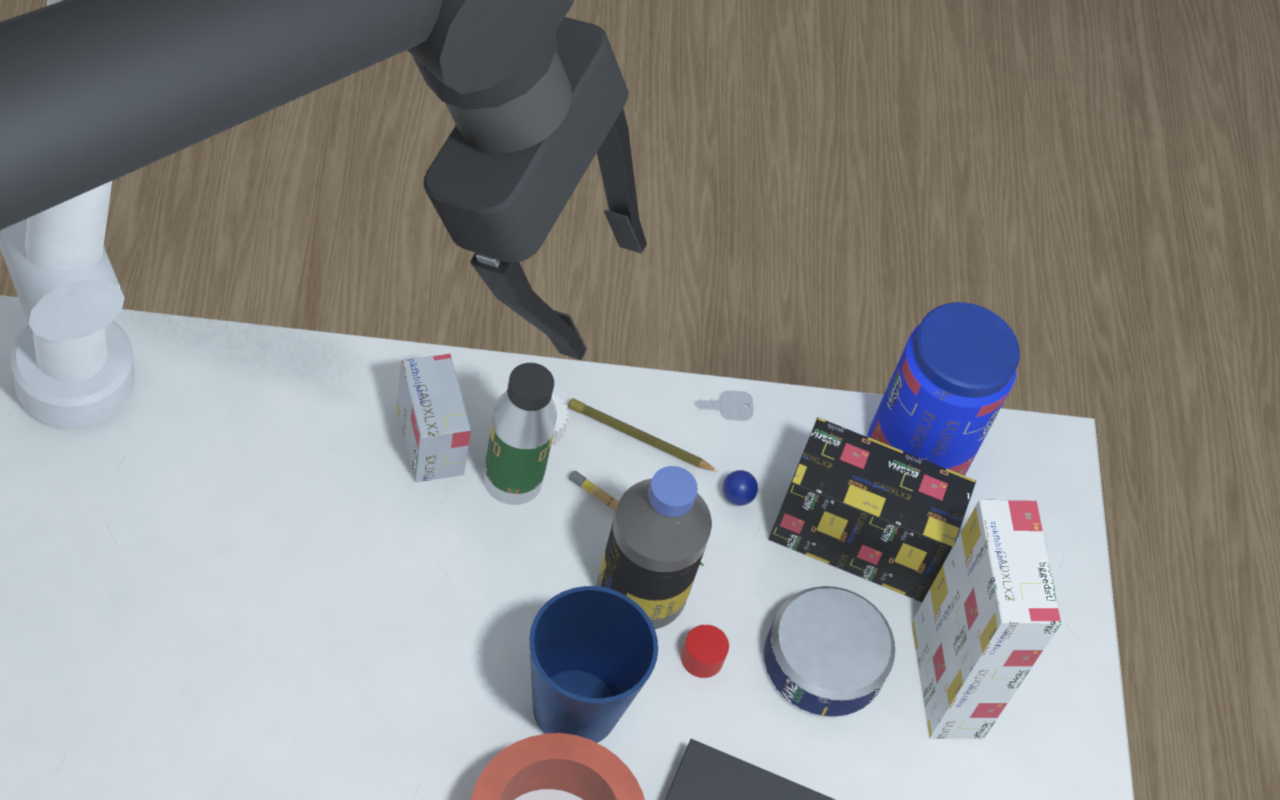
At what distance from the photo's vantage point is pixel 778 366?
246.2cm

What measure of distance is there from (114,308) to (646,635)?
40.4 centimetres

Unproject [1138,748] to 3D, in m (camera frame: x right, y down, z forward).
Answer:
(0.527, 0.368, 2.257)

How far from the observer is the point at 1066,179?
8.823 ft

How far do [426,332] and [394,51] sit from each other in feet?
5.061

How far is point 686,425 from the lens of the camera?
5.077ft

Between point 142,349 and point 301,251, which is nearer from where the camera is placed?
point 142,349

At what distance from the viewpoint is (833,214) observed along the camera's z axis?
102.37 inches

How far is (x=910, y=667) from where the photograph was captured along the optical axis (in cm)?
146.5

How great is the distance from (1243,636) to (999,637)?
1.136 metres

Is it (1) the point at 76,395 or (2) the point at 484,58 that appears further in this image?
(1) the point at 76,395

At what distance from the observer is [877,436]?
1.531 m

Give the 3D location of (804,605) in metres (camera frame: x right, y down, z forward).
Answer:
(0.111, 0.139, 1.439)

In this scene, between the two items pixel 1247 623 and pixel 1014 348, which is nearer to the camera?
pixel 1014 348

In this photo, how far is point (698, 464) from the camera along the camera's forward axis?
1.523m

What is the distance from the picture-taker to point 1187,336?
8.457ft

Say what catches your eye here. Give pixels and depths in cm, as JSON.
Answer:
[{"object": "box", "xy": [985, 619], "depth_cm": 132.7}]

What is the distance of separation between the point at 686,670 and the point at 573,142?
0.511 metres
